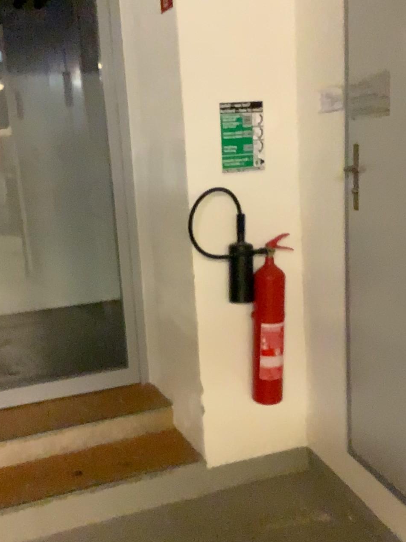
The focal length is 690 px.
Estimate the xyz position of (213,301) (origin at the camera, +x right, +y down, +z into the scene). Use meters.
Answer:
(0.05, 0.13, 2.94)

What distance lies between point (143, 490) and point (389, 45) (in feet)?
6.58

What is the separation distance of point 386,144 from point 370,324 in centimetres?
64

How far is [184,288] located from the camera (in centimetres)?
310

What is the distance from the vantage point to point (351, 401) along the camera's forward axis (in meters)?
2.72

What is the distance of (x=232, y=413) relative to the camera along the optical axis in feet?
10.1

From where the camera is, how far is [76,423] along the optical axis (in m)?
3.31

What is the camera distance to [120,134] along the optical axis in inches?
135

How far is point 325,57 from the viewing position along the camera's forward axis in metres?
2.73

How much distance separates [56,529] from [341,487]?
1208mm

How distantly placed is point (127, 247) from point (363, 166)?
4.90 ft

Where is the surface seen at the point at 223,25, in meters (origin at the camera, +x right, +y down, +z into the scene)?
(0.08, -0.98, 2.81)

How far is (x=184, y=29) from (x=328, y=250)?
1049 millimetres

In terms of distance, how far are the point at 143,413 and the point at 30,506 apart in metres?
0.81

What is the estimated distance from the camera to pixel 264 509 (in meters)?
2.90

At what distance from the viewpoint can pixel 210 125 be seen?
9.31 feet

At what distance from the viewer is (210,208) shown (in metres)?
2.87

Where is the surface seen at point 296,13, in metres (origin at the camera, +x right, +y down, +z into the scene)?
(0.38, -1.03, 2.81)
